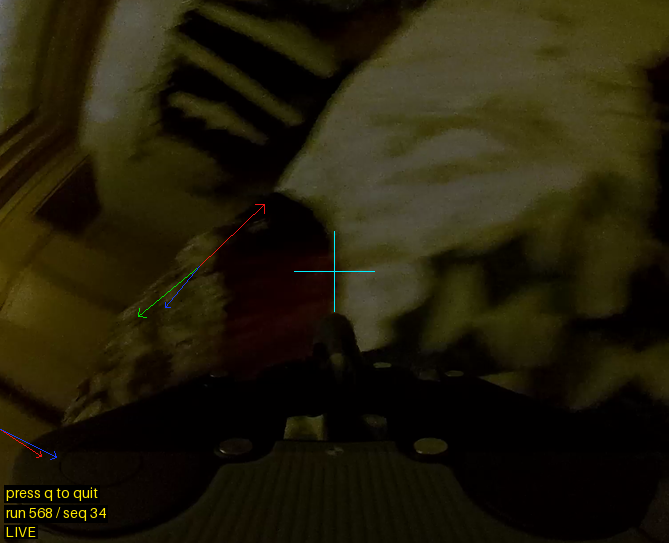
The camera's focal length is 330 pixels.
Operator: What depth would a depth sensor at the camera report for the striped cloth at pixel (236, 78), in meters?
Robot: The depth at the striped cloth at pixel (236, 78) is 1.565 m.
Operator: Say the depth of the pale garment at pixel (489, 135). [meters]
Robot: Along the camera's viewing axis, the pale garment at pixel (489, 135) is 0.286 m out.
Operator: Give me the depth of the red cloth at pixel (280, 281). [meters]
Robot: The camera is separated from the red cloth at pixel (280, 281) by 0.562 m.
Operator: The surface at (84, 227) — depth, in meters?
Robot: In this image, the depth of the surface at (84, 227) is roughly 2.427 m.
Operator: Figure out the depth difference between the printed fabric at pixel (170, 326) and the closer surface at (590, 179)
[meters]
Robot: From the viewpoint, the printed fabric at pixel (170, 326) is farther than the surface at (590, 179) by approximately 0.384 m.
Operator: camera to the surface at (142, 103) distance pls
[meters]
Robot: Along the camera's viewing axis, the surface at (142, 103) is 1.863 m out.
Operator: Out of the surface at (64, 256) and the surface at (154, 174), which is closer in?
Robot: When the surface at (64, 256) and the surface at (154, 174) are compared by distance to the camera, the closer is the surface at (64, 256).
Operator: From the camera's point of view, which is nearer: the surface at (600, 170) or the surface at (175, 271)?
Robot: When the surface at (600, 170) and the surface at (175, 271) are compared by distance to the camera, the closer is the surface at (600, 170).
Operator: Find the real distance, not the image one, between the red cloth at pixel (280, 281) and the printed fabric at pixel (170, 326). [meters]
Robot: The real-world distance between the red cloth at pixel (280, 281) and the printed fabric at pixel (170, 326) is approximately 0.230 m.
